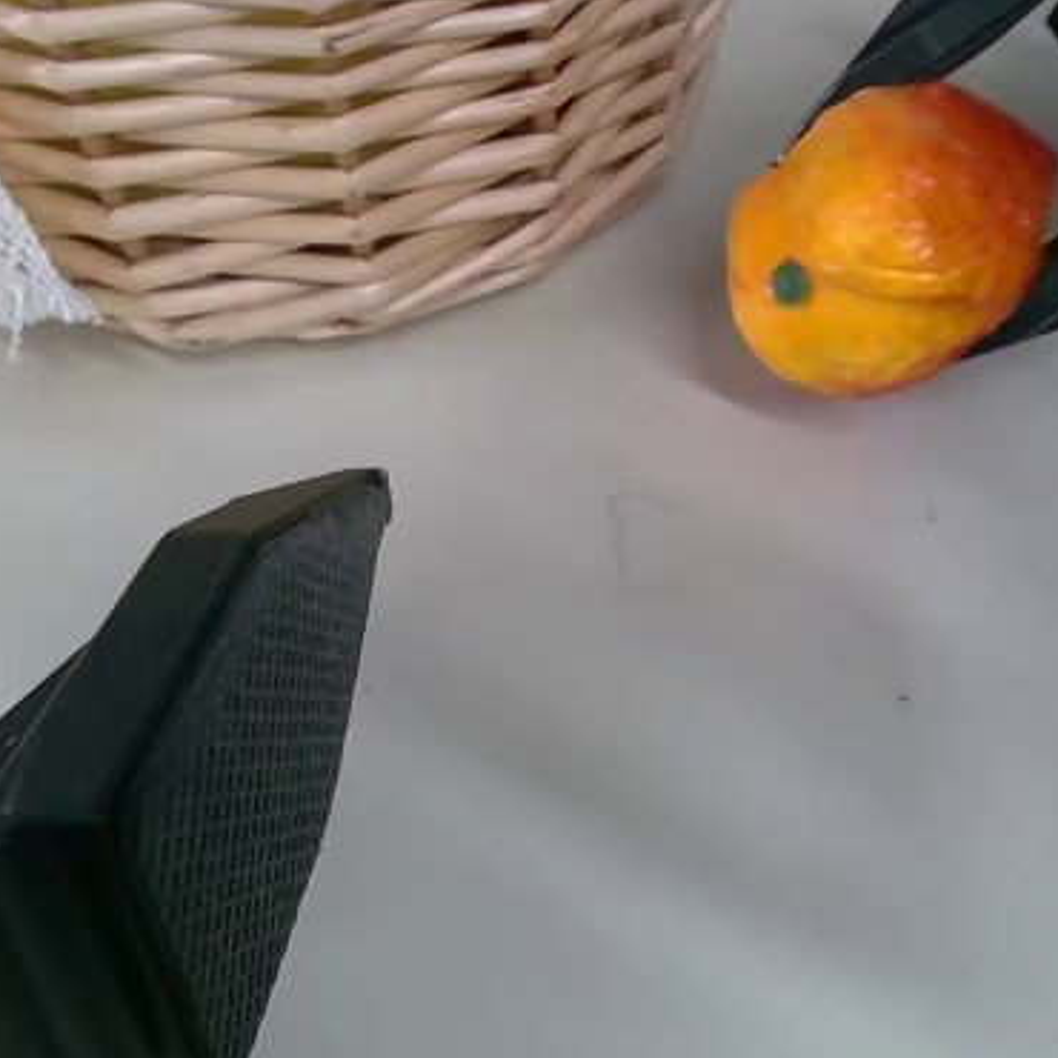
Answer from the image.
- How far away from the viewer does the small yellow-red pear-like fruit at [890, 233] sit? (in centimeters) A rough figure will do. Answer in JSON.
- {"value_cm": 17}
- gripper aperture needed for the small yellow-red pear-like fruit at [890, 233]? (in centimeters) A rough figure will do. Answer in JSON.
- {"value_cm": 5}
